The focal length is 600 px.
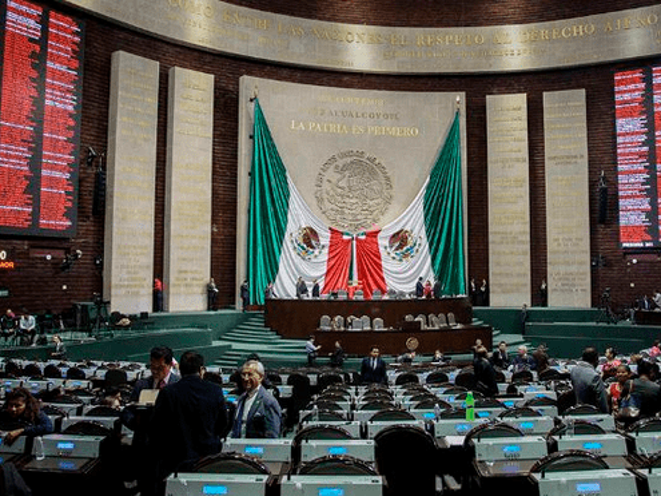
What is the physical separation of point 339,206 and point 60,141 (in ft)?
33.3

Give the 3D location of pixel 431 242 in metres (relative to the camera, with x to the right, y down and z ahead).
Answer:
(3.91, -0.21, 23.04)

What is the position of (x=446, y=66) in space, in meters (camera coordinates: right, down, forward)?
(4.60, -7.19, 23.70)

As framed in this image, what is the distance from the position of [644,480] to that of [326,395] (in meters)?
4.27

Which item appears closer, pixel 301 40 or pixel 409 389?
pixel 409 389

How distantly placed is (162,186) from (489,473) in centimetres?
1791

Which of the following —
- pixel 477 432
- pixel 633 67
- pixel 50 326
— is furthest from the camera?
pixel 633 67

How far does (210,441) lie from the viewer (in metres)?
4.07

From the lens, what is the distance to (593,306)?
2214 cm

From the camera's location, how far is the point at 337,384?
29.4ft

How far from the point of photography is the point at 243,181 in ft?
70.7

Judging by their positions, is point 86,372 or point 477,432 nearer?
point 477,432

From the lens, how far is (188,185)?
20322mm

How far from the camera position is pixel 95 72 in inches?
735

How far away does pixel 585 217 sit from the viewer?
2234 cm

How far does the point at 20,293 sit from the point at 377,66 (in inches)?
597

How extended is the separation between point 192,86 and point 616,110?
15321 millimetres

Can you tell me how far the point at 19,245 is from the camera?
16.3 metres

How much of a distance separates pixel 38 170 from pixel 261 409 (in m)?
14.5

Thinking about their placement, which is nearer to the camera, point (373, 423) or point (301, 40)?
point (373, 423)

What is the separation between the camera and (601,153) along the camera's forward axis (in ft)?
73.8

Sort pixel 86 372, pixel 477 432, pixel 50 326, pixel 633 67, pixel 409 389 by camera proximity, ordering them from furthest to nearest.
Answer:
pixel 633 67, pixel 50 326, pixel 86 372, pixel 409 389, pixel 477 432

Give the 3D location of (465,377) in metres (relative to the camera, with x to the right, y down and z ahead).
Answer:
(2.09, 2.01, 9.30)
